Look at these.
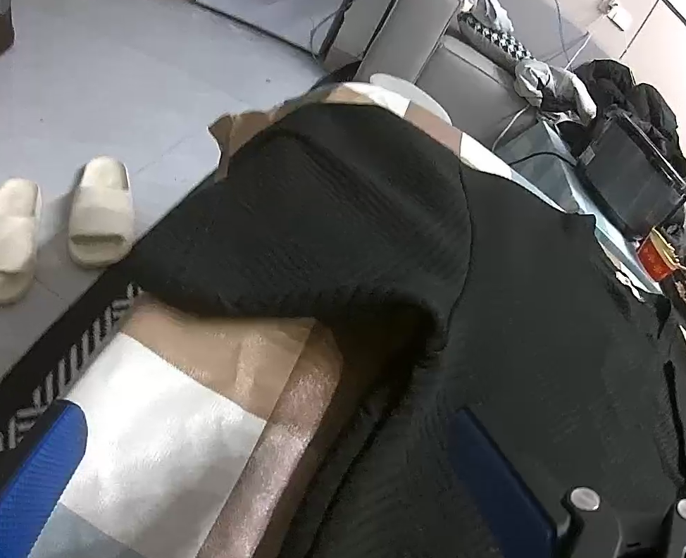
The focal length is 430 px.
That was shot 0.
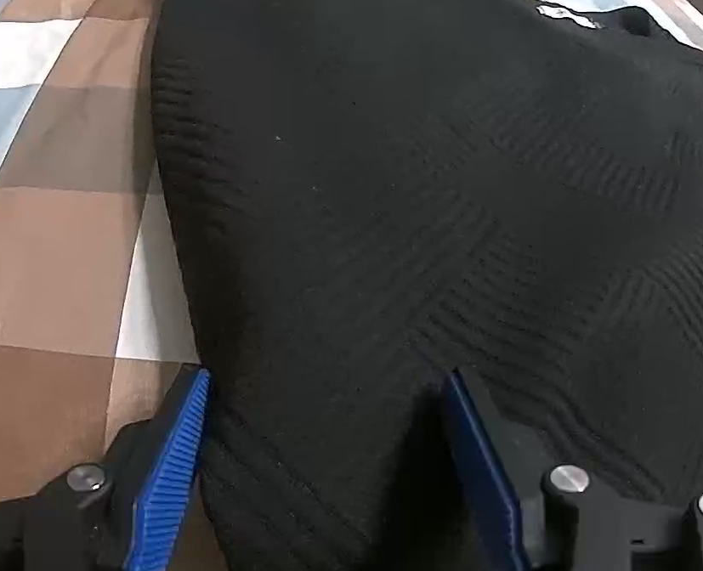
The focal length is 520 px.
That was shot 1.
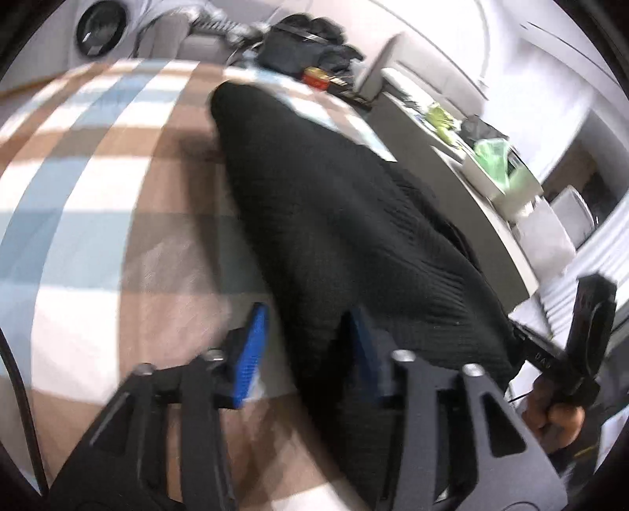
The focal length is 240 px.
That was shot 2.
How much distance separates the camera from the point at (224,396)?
About 0.060 m from the camera.

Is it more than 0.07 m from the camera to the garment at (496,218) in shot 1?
Yes

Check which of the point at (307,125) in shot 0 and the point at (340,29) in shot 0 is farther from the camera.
The point at (340,29) in shot 0, it's more distant.

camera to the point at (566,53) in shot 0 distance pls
Estimated at 1.977 m.

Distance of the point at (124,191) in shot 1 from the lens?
Its depth is about 0.172 m.

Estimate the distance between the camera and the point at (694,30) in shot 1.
Looks like 0.429 m.

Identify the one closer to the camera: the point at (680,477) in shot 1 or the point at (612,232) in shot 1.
Looks like the point at (680,477) in shot 1.

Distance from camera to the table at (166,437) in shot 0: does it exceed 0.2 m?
No

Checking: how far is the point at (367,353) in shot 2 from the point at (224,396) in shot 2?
Best guess: 0.052 m.

